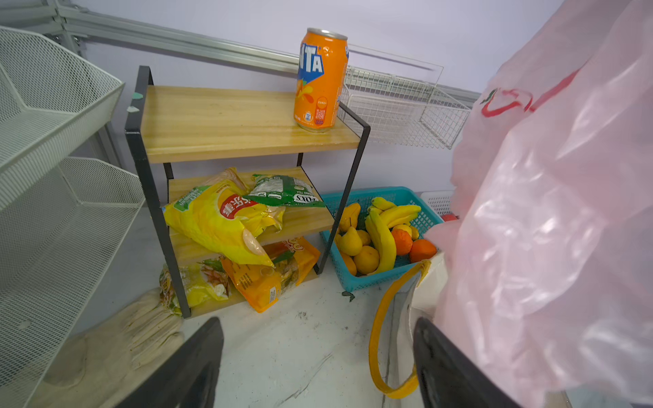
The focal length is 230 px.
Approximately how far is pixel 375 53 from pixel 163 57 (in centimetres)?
44.3

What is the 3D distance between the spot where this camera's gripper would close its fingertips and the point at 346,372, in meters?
0.427

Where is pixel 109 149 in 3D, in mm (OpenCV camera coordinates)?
(-490, -111, 530)

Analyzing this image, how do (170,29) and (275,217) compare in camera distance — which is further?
(170,29)

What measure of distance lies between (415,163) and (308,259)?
1.527ft

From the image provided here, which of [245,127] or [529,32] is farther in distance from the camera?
[529,32]

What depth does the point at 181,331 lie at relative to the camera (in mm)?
428

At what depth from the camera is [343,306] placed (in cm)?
52.8

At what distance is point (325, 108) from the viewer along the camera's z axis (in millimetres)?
317

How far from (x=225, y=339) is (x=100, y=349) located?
197 millimetres

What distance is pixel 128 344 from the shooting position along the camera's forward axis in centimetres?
39.5

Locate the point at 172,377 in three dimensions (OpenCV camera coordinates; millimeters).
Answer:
(-42, 47, 64)

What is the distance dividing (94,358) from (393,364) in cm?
53.0

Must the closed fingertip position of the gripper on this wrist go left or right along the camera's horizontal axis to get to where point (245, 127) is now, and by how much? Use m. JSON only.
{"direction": "left", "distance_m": 0.103}

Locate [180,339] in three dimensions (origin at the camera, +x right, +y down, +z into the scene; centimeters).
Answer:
(-25.4, 23.4, 41.5)

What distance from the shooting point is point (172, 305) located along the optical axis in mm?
412

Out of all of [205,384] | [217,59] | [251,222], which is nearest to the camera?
[205,384]

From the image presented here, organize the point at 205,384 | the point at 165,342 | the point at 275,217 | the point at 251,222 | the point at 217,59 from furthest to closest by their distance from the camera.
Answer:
1. the point at 217,59
2. the point at 165,342
3. the point at 275,217
4. the point at 251,222
5. the point at 205,384

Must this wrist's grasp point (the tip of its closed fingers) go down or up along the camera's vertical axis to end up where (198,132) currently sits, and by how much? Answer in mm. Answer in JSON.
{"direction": "up", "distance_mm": 131}

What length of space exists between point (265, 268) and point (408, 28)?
1.860 ft

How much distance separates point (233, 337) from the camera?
1.441 ft

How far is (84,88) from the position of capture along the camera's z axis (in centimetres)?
31.7

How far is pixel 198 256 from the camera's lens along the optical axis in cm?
35.1

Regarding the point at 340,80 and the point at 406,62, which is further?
the point at 406,62

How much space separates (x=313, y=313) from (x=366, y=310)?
0.410 feet

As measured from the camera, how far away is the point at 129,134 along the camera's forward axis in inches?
8.39

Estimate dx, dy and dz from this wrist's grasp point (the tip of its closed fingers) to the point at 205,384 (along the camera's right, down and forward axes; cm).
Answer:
(-4.0, 1.0, -1.3)
